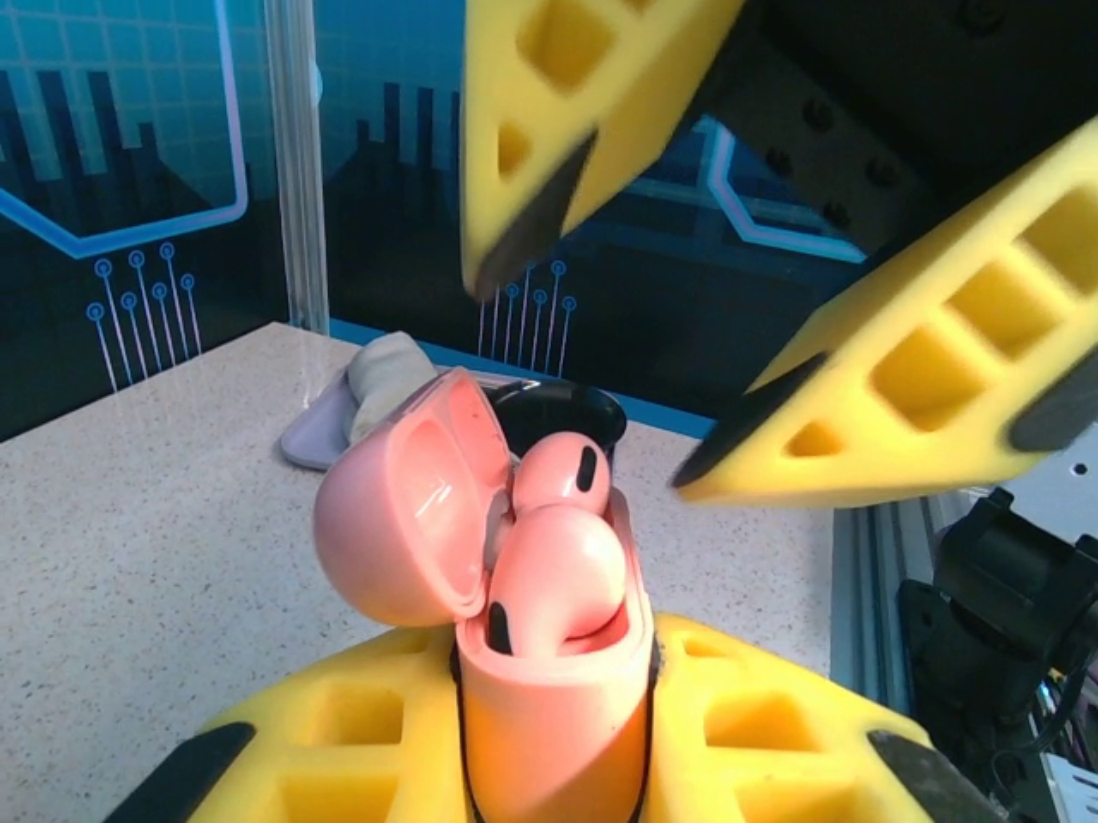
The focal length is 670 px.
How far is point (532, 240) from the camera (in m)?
0.092
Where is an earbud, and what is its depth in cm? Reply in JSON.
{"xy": [558, 578], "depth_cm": 7.6}
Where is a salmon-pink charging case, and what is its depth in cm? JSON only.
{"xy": [409, 513], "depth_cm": 7.3}
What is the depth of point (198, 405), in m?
0.672
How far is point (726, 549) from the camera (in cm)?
55.7
